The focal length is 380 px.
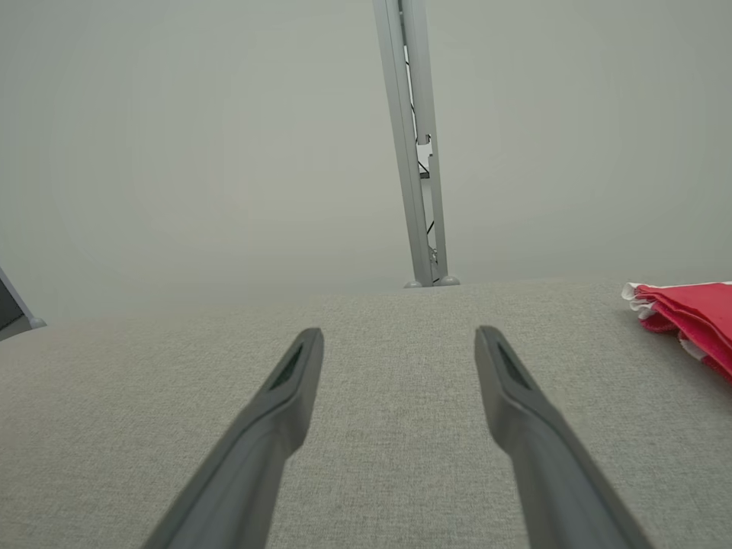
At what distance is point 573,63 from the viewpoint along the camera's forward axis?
55.4 cm

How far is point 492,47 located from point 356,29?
20.9 cm

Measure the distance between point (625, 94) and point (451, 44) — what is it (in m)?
0.274

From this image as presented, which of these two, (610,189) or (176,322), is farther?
(610,189)

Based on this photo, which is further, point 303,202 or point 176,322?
point 303,202

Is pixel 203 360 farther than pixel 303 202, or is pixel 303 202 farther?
pixel 303 202

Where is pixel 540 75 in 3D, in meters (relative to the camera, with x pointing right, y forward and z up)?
(0.265, 0.570, 0.303)

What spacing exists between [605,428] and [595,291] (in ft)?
0.625

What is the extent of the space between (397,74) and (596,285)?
1.474ft

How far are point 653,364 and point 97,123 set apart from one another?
35.57 inches

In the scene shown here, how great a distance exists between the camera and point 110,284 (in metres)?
0.864

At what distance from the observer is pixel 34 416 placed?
13.18 inches

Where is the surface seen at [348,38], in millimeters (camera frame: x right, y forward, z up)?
(-25, 603, 362)

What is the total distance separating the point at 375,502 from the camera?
0.193 metres

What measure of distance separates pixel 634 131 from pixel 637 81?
0.233 ft

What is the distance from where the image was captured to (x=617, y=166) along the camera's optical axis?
587mm

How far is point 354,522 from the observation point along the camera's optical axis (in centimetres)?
18.6

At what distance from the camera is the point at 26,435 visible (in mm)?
311

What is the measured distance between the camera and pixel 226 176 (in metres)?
0.720

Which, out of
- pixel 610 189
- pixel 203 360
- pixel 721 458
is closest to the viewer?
pixel 721 458

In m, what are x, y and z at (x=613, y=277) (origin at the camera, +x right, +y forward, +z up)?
(0.262, 0.377, -0.003)

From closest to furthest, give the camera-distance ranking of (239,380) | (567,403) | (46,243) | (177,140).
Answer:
(567,403), (239,380), (177,140), (46,243)

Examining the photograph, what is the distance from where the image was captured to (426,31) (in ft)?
1.926
